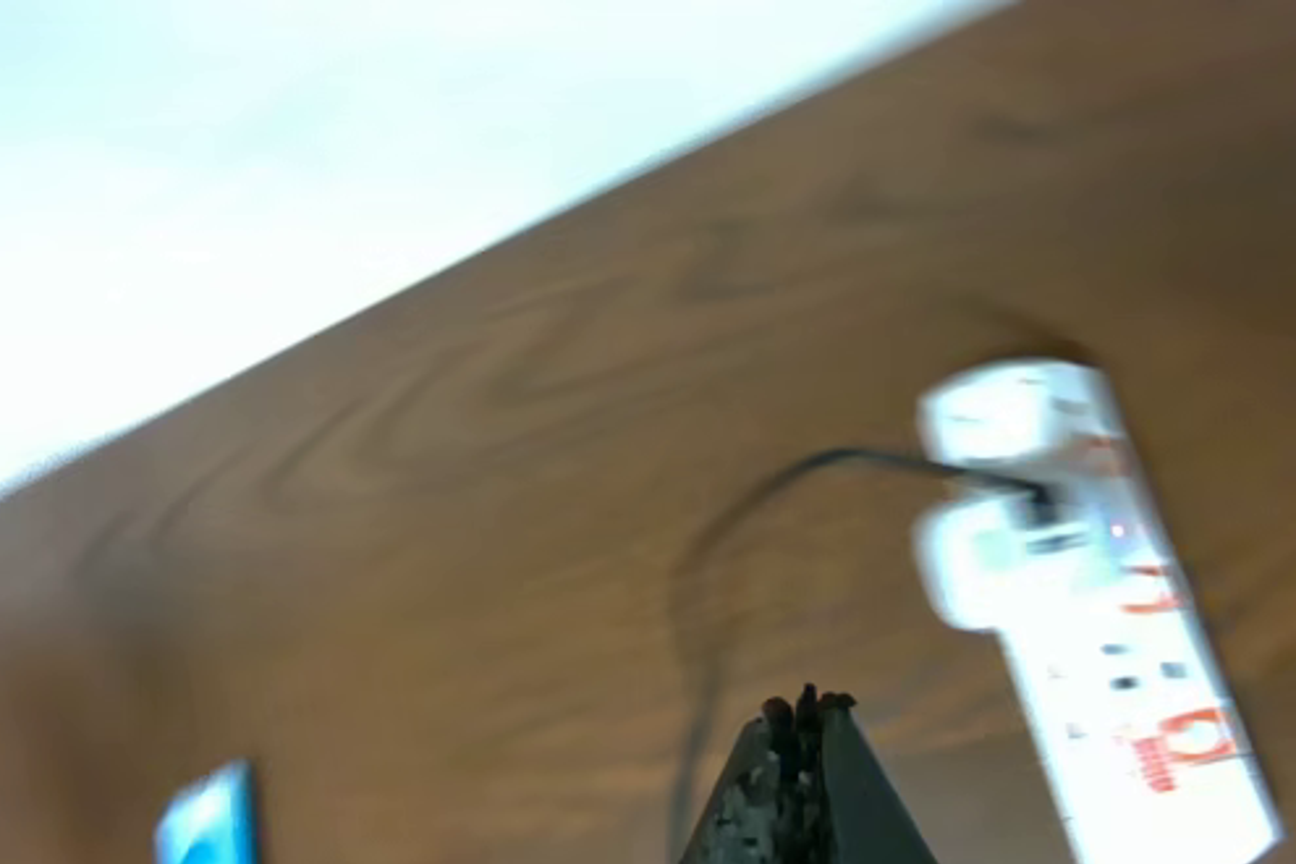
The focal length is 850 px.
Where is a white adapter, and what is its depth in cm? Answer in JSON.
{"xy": [1069, 585], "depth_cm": 31.1}
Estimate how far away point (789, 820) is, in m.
0.071
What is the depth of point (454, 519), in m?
0.505
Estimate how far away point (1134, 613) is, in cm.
32.9
